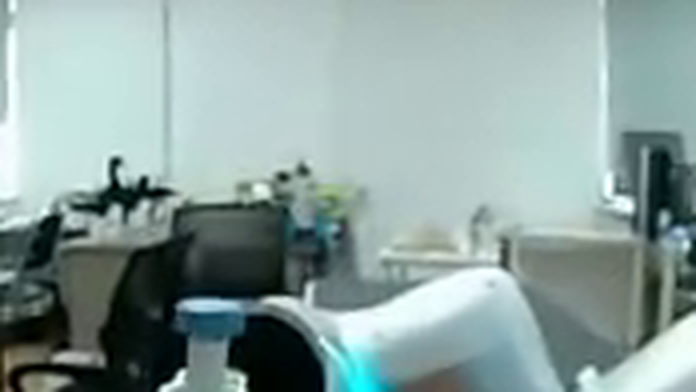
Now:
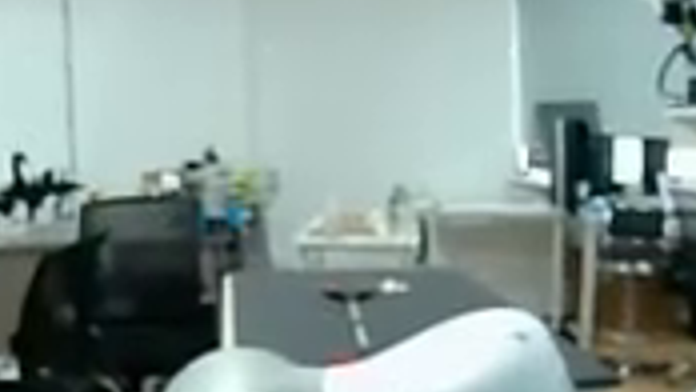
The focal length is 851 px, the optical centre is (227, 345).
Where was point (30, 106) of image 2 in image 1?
[128, 112]
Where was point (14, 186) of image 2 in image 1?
[109, 188]
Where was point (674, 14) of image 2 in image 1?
out of view
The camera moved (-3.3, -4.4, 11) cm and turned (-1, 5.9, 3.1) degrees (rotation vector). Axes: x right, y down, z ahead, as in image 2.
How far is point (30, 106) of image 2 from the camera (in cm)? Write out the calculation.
In image 1: (128, 112)
Lens distortion: too large to triangulate
Depth by eye ≈ 485.9 cm
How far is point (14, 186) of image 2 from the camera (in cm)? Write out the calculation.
In image 1: (109, 188)
Lens distortion: too large to triangulate
Depth by eye ≈ 400.5 cm
